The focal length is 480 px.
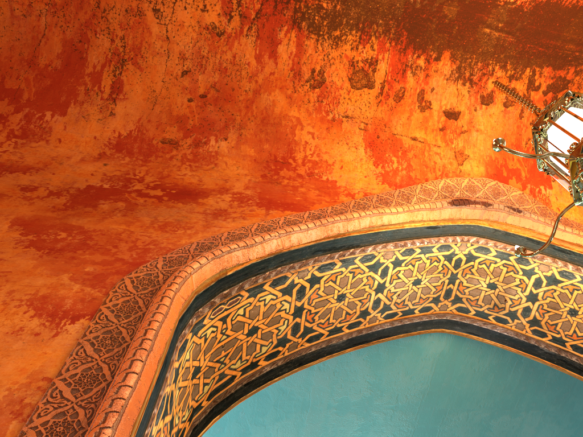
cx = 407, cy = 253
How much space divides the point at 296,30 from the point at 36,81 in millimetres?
1776

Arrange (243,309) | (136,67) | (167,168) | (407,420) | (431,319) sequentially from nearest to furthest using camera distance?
(243,309) → (167,168) → (136,67) → (431,319) → (407,420)

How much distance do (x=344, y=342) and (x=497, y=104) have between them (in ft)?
7.68

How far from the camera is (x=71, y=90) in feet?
10.9

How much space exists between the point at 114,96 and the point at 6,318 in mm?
2090

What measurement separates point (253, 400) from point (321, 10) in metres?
3.34

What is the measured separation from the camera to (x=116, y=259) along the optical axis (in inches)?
92.2

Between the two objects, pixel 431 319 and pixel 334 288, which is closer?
pixel 334 288

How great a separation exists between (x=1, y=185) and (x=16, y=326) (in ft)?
4.32

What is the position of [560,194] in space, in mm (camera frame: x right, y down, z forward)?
(1285, -497, 4124)

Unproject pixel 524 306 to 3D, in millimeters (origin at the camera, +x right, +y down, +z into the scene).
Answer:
(977, 450, 4063)

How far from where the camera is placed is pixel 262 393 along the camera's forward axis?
174 inches

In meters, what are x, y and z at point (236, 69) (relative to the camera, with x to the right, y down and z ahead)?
(-1.31, -1.38, 3.63)

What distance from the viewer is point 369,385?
4.58 metres

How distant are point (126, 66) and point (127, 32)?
243 mm

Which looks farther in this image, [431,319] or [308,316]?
[431,319]

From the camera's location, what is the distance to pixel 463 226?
3.76 meters

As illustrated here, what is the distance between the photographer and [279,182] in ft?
11.3

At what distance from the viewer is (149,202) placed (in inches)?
113

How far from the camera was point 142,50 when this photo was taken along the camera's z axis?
3.48 meters

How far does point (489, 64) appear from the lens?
4029 mm

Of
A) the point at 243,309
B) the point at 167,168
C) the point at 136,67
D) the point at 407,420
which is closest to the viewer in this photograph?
the point at 243,309

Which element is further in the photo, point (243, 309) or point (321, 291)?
point (321, 291)
